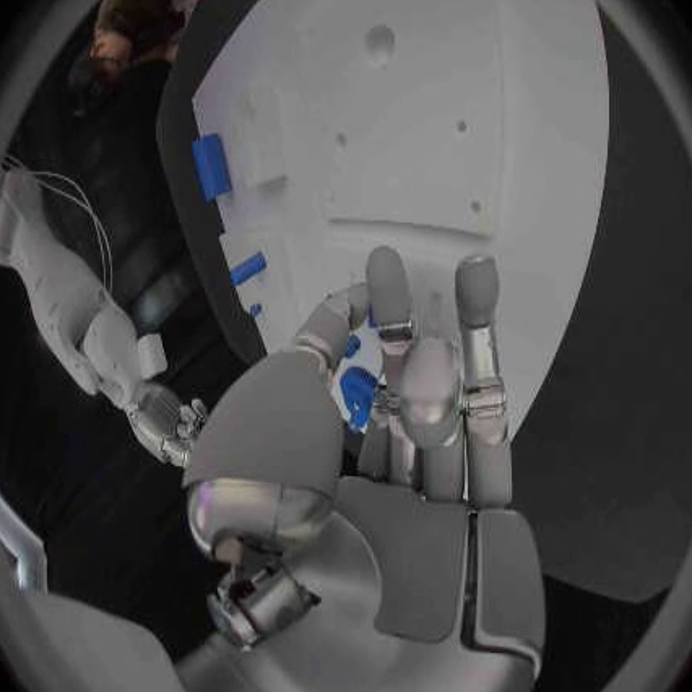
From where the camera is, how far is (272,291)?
9.37 inches

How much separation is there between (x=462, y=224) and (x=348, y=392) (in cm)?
16.8

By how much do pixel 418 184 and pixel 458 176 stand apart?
2.1cm

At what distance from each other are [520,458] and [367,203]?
20.3cm

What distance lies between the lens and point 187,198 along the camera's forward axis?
33.1 centimetres

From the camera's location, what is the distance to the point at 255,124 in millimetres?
123

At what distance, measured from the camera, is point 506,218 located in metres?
0.082

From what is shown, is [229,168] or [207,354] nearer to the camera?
[229,168]

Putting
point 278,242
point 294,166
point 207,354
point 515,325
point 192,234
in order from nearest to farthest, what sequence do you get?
point 515,325, point 294,166, point 278,242, point 192,234, point 207,354

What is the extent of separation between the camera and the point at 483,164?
0.073 metres

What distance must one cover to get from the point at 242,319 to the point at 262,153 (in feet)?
1.060

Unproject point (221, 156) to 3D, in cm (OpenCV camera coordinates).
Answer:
(-13.6, -16.6, 18.5)

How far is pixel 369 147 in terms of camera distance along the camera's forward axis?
101 mm

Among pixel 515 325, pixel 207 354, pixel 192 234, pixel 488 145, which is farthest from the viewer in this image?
pixel 207 354

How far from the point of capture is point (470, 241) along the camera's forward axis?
0.099 meters

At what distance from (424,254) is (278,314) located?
188 millimetres

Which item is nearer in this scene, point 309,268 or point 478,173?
point 478,173

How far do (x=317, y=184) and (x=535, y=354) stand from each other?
0.549 feet

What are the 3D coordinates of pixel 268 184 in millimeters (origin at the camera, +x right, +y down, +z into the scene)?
(-70, -117, 173)

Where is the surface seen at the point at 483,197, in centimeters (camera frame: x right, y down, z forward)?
(6.2, -5.5, 8.0)

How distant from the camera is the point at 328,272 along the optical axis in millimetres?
175

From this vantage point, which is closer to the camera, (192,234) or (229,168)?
(229,168)

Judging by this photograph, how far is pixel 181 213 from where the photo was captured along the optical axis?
396 mm
